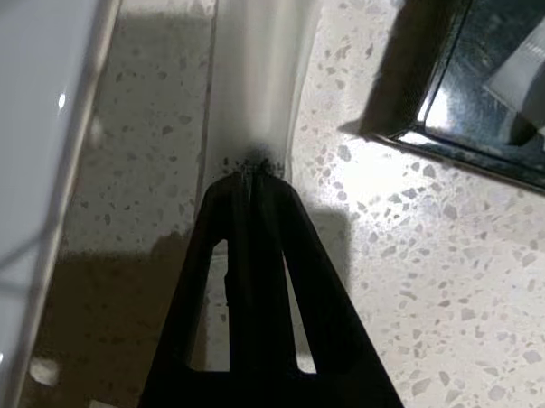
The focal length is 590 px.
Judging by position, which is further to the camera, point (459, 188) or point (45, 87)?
point (45, 87)

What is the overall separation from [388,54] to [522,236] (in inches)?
3.10

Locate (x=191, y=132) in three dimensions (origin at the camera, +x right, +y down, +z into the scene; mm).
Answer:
(-30, -26, 210)

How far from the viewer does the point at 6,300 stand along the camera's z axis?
43.4 centimetres

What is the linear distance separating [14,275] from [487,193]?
14.03 inches

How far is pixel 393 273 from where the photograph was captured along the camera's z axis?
8.49 inches

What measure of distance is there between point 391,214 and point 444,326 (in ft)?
0.147

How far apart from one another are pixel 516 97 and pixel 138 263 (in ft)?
0.462

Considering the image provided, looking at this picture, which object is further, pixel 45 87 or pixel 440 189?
pixel 45 87

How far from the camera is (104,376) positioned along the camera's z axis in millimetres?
218

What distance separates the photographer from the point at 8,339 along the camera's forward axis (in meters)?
0.433

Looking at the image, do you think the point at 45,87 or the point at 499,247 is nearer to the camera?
the point at 499,247

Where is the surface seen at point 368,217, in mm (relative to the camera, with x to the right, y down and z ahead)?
(33, 5, 214)

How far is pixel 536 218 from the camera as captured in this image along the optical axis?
215mm

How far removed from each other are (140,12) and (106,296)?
10.5cm

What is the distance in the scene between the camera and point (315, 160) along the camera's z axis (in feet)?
0.695

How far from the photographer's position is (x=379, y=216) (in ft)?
0.702

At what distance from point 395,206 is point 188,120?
0.261 ft

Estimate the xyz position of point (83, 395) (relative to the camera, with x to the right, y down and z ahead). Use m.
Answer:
(-0.074, 0.075, 0.219)

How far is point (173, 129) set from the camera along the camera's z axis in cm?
21.0

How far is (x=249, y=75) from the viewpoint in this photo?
195 millimetres
